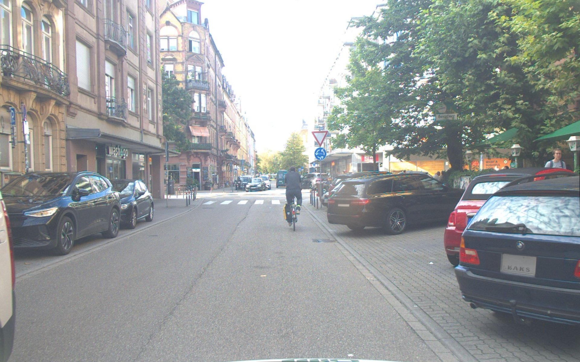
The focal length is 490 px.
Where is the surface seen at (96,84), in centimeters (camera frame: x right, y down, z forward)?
(-914, -413, 2247)

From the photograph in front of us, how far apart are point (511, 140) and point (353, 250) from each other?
9.43 meters

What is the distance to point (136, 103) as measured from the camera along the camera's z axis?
96.0 ft

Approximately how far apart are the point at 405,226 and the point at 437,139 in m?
9.52

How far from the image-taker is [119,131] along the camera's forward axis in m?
25.5

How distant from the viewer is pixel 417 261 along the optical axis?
8590mm

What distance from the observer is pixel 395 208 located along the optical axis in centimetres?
1263

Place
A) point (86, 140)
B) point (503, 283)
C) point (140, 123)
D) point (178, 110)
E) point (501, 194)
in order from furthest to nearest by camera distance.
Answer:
1. point (178, 110)
2. point (140, 123)
3. point (86, 140)
4. point (501, 194)
5. point (503, 283)

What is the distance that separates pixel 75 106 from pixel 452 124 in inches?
621

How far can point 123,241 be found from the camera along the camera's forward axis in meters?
11.9

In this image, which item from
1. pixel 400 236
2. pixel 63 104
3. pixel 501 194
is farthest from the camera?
pixel 63 104

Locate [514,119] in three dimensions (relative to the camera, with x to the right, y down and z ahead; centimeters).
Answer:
(765, -195, 1694)

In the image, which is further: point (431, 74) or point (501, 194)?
point (431, 74)

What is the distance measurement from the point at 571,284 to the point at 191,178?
178ft

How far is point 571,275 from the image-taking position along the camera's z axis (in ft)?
13.0

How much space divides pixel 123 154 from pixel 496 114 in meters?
17.0

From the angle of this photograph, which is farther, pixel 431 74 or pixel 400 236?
pixel 431 74

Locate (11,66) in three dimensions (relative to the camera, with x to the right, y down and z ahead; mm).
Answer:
(-8628, -3239, 14835)

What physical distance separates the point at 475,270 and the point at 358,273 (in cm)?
329

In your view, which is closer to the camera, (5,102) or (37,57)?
(5,102)

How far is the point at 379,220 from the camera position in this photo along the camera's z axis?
12234 millimetres

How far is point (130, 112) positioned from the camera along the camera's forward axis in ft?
89.9

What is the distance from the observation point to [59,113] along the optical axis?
18.5m
